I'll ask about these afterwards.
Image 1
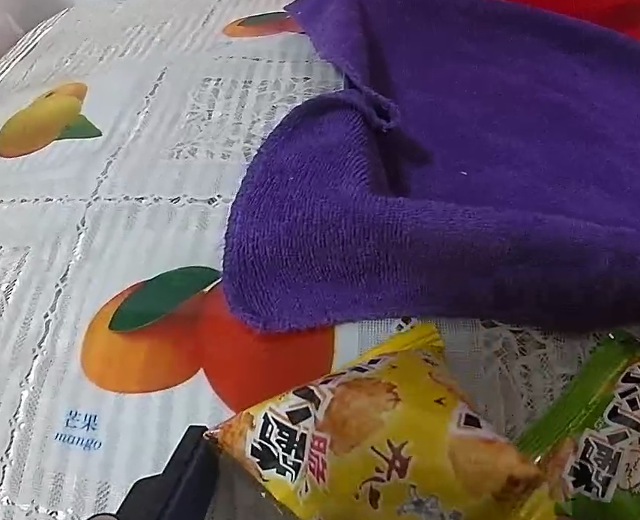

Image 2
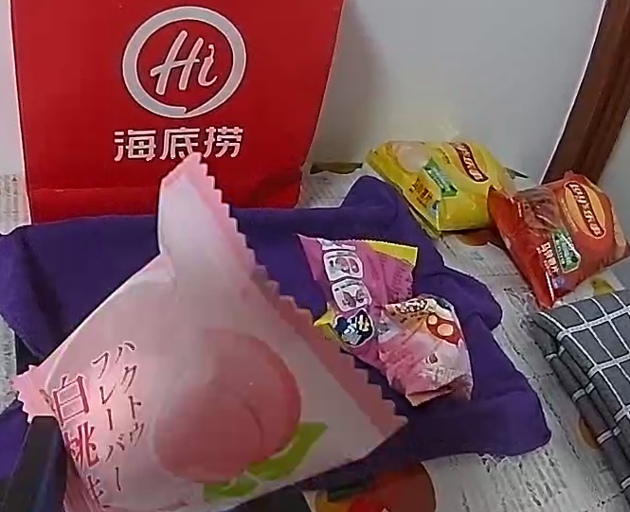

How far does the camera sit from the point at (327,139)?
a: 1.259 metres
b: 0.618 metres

b

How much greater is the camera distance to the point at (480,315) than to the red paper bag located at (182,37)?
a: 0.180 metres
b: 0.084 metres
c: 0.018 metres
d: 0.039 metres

b

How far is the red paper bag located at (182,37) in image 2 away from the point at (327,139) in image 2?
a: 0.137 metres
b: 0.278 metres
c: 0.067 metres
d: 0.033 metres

b

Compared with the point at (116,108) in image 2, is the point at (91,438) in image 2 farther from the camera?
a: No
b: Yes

a

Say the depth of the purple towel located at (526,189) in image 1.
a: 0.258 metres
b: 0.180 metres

b

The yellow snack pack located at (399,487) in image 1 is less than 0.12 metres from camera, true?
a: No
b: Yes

b

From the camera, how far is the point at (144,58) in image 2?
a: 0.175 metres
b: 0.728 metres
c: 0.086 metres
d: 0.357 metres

d

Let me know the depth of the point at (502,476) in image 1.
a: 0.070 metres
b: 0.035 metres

a

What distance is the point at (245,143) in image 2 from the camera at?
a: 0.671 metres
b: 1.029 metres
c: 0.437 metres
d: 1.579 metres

c

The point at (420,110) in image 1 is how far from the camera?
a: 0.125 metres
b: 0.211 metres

b

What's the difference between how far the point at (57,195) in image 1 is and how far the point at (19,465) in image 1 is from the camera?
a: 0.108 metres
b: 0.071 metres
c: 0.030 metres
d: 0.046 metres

b

